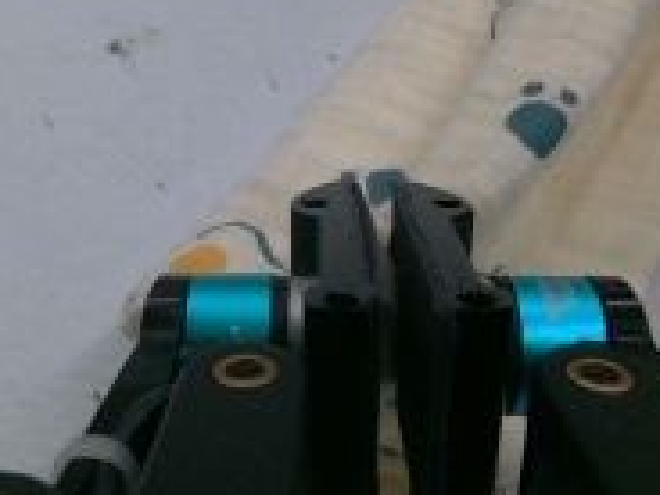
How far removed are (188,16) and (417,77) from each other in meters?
0.065

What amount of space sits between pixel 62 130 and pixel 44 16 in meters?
0.039

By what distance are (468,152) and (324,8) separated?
87mm

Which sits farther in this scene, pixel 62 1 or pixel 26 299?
pixel 62 1

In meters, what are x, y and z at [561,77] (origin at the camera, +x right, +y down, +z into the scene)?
(0.041, -0.030, 0.139)

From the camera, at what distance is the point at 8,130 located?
0.170 m

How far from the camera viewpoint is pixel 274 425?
64mm

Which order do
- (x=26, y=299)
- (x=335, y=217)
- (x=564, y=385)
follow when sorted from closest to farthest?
(x=564, y=385)
(x=335, y=217)
(x=26, y=299)

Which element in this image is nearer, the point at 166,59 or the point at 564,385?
the point at 564,385

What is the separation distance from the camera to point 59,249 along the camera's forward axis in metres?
0.155

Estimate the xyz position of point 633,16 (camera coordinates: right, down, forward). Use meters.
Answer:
(0.059, -0.046, 0.153)

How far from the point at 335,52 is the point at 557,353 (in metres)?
0.132

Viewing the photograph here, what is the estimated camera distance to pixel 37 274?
0.151 metres

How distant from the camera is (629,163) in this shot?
17.2cm

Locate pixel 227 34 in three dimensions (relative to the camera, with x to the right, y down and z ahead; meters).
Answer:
(-0.026, -0.054, 0.192)

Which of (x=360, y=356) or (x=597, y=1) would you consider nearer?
(x=360, y=356)

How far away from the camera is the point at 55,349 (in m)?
0.143

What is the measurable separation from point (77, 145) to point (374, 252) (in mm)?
99

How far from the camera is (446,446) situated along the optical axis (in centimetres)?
8.2

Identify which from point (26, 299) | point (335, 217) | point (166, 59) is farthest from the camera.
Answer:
point (166, 59)

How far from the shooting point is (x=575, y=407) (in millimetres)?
68

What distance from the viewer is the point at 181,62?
7.28 inches
